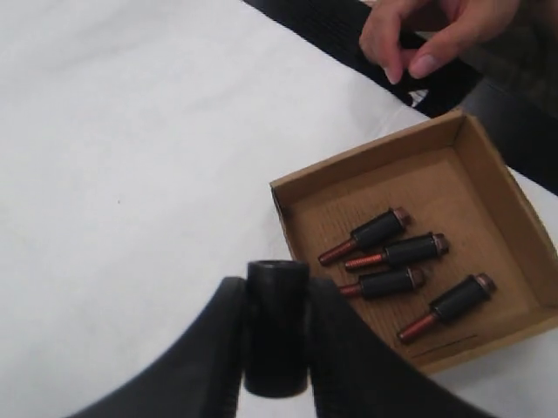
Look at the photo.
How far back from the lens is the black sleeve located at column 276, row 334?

11.4 centimeters.

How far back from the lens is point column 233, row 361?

8.8 centimeters.

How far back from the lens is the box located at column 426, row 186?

33.7 centimeters.

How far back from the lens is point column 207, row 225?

35.0 centimeters.

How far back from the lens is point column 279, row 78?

38.5 centimeters.

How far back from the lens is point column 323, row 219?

33.8 centimeters.

